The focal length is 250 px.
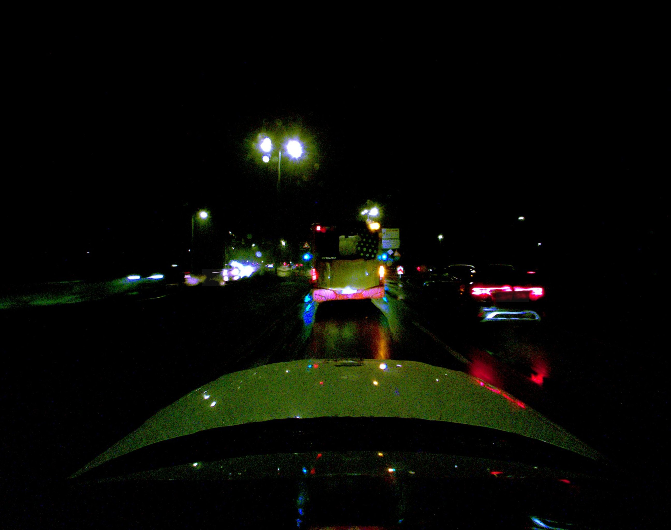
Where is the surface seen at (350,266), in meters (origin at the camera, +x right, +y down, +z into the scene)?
(0.34, 0.09, 8.21)

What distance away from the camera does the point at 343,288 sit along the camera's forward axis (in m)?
8.25

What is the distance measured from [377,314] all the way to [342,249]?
2.36 m

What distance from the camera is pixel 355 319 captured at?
27.0ft

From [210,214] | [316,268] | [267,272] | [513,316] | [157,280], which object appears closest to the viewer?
[513,316]

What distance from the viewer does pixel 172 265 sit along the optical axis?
33731mm

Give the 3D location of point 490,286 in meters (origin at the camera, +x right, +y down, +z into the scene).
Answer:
(3.25, 0.50, 5.43)

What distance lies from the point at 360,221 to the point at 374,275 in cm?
182

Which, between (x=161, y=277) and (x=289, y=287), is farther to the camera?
(x=161, y=277)

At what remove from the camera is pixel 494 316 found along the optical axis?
17.4 ft

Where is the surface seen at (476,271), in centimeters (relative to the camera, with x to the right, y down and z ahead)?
(318, 19, 586)

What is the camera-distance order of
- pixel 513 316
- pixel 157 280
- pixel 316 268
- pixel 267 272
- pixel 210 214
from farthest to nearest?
pixel 210 214
pixel 157 280
pixel 267 272
pixel 316 268
pixel 513 316

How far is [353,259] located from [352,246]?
431 millimetres

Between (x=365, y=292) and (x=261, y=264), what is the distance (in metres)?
3.52

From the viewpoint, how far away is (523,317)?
17.1 feet

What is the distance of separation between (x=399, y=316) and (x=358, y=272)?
1896 mm

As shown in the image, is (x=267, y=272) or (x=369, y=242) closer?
(x=369, y=242)

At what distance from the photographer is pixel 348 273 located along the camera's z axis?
27.0 feet

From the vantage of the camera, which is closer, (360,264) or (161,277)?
(360,264)

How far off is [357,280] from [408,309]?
1977 millimetres

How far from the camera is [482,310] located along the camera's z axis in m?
5.35

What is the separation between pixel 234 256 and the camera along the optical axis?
8.33m

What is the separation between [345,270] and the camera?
8.21 metres
